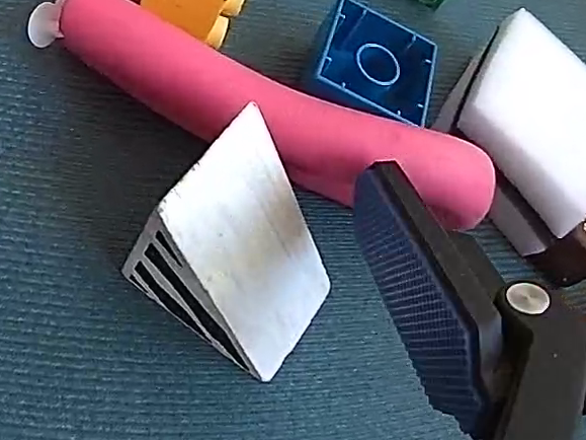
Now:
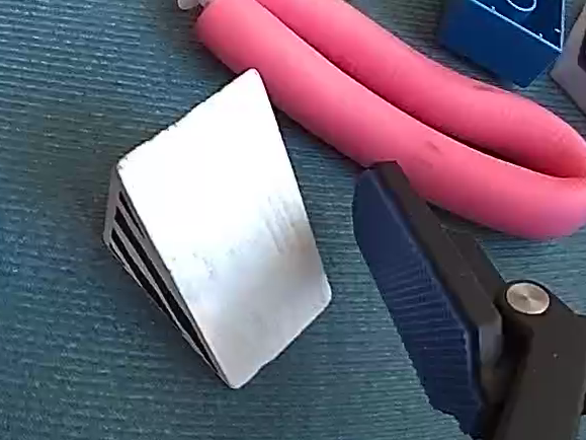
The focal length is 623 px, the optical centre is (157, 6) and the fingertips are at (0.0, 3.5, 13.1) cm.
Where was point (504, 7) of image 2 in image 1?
[358, 82]
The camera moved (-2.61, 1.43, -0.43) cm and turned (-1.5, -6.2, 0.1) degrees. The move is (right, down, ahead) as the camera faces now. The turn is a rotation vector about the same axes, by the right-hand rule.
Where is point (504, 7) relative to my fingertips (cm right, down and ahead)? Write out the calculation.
Match in image 1: (358, 82)
Lens distortion: too large to triangulate
Estimated depth ≈ 14.9 cm
Right of the camera ≈ 9.3 cm
Down from the camera ≈ 0.0 cm
Offset = (right, down, depth) - fingertips = (9.3, 0.0, 14.9) - (0.0, 3.5, 13.1) = (9.3, -3.5, 1.8) cm
Would closing now pinch that exact spot? no
